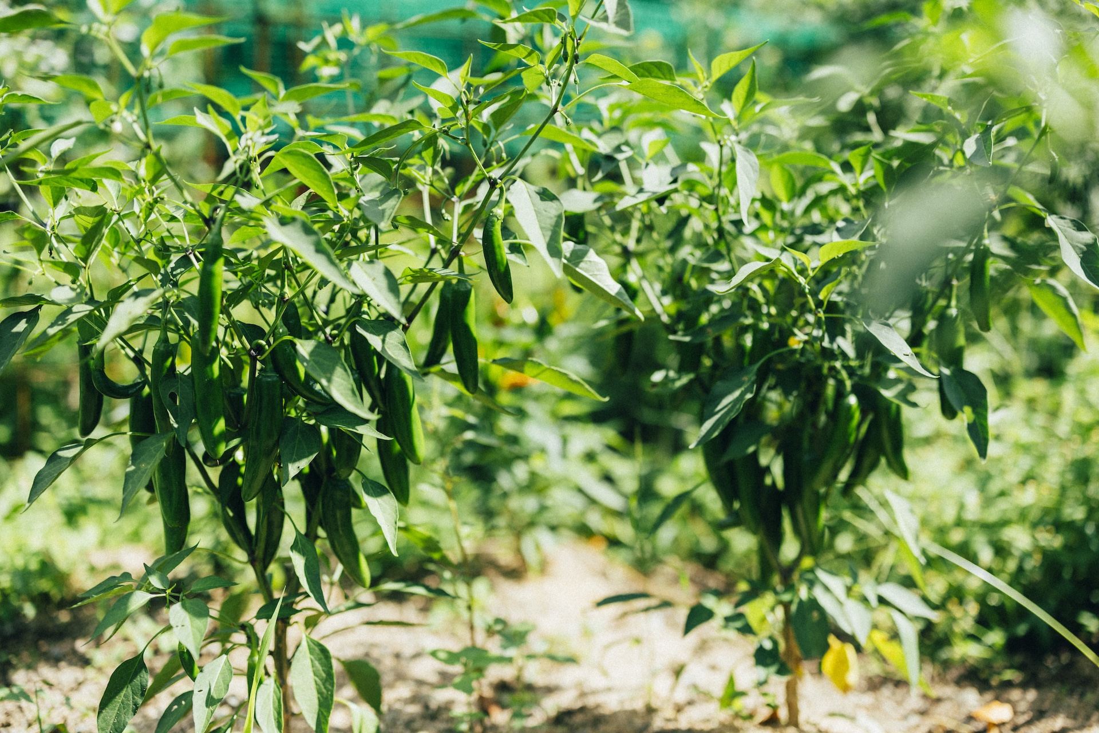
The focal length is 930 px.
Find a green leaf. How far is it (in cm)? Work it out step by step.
Position in the image: (550, 376)
Endpoints: (494, 359), (609, 398)
Size in pixels = sqrt((609 - 494)^2 + (398 - 359)^2) = 121 px
Actual size ≈ 7.0 cm
Depth = focal length * actual size / size in pixels = 930 * 7.0 / 121 = 53.8 cm
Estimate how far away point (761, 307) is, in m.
0.62
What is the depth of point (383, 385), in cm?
51.9
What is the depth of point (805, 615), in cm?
62.6
